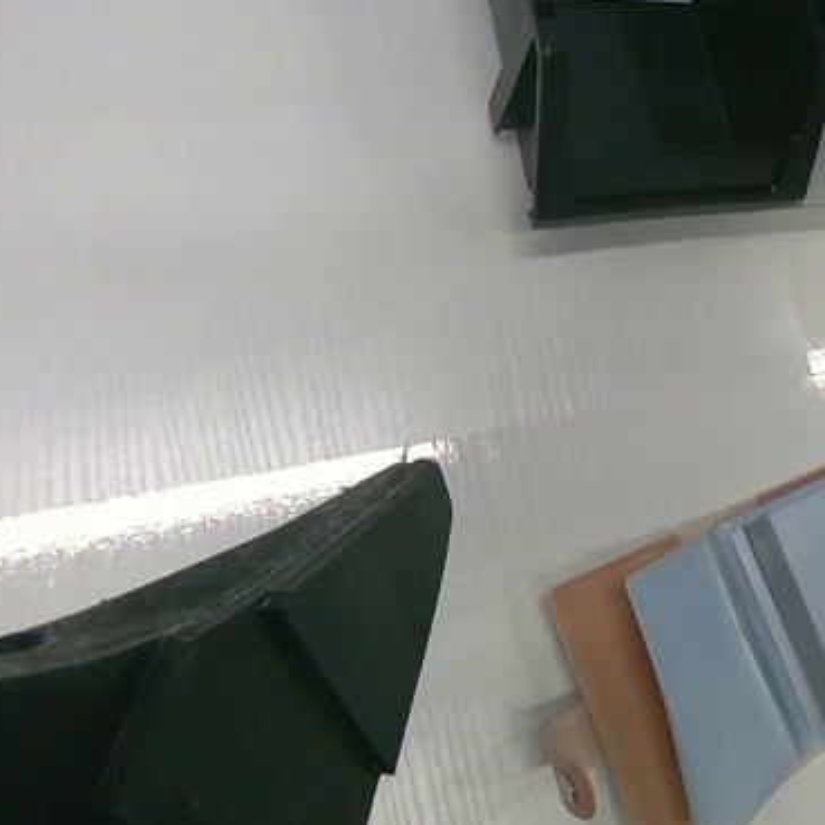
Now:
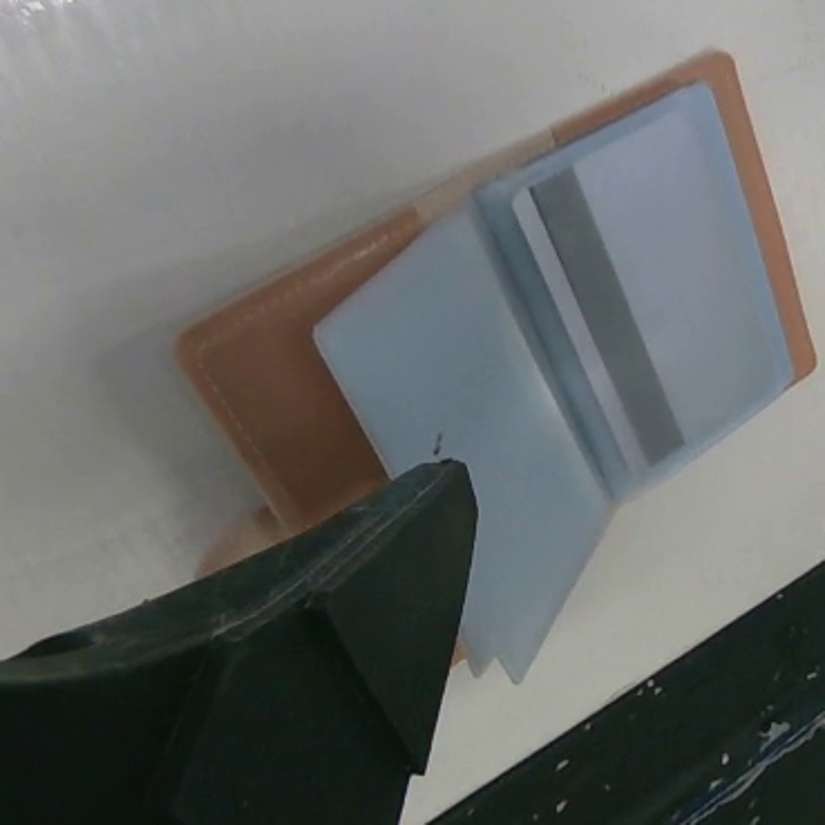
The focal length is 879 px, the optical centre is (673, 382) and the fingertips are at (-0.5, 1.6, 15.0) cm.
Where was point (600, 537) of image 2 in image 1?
[790, 774]
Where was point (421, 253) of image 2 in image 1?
[679, 556]
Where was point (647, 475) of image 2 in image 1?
[824, 733]
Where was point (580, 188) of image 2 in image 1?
[773, 528]
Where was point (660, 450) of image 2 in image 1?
out of view
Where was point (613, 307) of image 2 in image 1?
[795, 604]
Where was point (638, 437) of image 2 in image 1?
[816, 701]
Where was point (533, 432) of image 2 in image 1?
[745, 684]
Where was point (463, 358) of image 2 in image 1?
[702, 625]
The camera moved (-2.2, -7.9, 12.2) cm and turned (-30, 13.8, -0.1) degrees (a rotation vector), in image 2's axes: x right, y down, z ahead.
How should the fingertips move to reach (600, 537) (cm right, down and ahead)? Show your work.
In image 1: (790, 774)
Lens distortion: small
With the camera's turn undone = (790, 774) rotated by (30, -13.8, 0.1) degrees = (571, 288)
Parallax in y = 288 - 537 = -249 px
Pixels from centre = 288 - 382 = -94 px
Depth = (focal length * move down - pixels from centre * move ahead) / parallax = (879 * (-7.9) - (-94) * 12.2) / (-249) = (-6944.1 - (-1146.8)) / (-249) = -5797.3 / (-249) = 23.3 cm
Right of the camera = (x - centre x) * depth / focal length = (600 - 673) * 23.3 / 879 = -1.9 cm
Down from the camera = (y - centre y) * depth / focal length = (537 - 382) * 23.3 / 879 = 4.1 cm
Offset = (right, down, depth) - fingertips = (-1.9, 4.1, 23.3) - (-0.5, 1.6, 15.0) = (-1.4, 2.5, 8.3) cm
Between the fingers? no
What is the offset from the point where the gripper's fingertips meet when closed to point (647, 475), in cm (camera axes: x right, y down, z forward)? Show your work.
In image 1: (824, 733)
Lens distortion: small
With the camera's turn undone = (824, 733) rotated by (30, -13.8, 0.1) degrees = (603, 252)
Parallax in y = 252 - 475 = -223 px
Pixels from centre = 252 - 382 = -130 px
Depth = (focal length * move down - pixels from centre * move ahead) / parallax = (879 * (-7.9) - (-130) * 12.2) / (-223) = (-6944.1 - (-1586)) / (-223) = -5358.1 / (-223) = 24.0 cm
Right of the camera = (x - centre x) * depth / focal length = (647 - 673) * 24.0 / 879 = -0.7 cm
Down from the camera = (y - centre y) * depth / focal length = (475 - 382) * 24.0 / 879 = 2.5 cm
Offset = (right, down, depth) - fingertips = (-0.7, 2.5, 24.0) - (-0.5, 1.6, 15.0) = (-0.2, 0.9, 9.0) cm
Between the fingers? no
